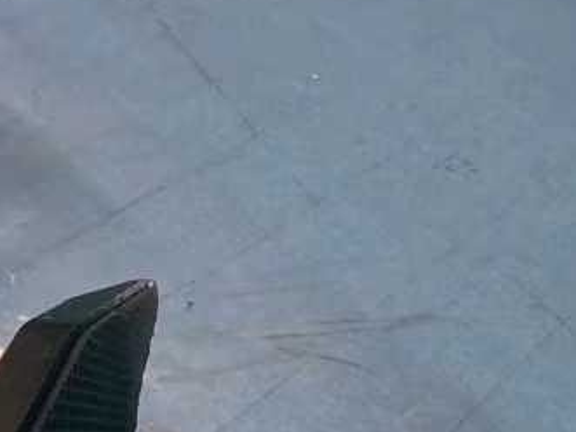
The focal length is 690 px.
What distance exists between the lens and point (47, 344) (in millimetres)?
76

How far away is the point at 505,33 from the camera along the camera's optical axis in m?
0.303

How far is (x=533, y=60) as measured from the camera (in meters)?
0.290

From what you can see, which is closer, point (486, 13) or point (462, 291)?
point (462, 291)

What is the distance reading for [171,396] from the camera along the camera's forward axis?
0.175 meters

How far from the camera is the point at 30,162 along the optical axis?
0.763 feet

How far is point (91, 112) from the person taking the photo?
0.826 feet

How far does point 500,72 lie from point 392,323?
0.139m

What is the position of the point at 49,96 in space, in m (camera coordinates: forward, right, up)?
(0.257, -0.087, 0.044)

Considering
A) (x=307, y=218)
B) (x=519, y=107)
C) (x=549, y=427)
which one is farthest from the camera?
(x=519, y=107)

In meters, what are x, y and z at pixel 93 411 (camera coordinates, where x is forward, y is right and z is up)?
(0.078, -0.022, -0.022)

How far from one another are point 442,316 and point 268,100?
110mm

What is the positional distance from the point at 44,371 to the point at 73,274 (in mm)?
133

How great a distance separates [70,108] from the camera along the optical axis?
9.96 inches

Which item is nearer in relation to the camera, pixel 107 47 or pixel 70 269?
pixel 70 269

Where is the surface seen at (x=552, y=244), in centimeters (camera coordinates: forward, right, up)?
(21.7, 8.4, -0.9)

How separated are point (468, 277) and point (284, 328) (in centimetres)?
5.9

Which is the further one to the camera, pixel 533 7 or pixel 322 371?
pixel 533 7

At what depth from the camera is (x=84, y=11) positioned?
29.9cm

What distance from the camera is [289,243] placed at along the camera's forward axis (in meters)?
0.212

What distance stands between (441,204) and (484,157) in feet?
0.101

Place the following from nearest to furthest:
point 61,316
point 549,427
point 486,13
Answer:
1. point 61,316
2. point 549,427
3. point 486,13

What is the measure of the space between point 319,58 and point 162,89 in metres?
0.065
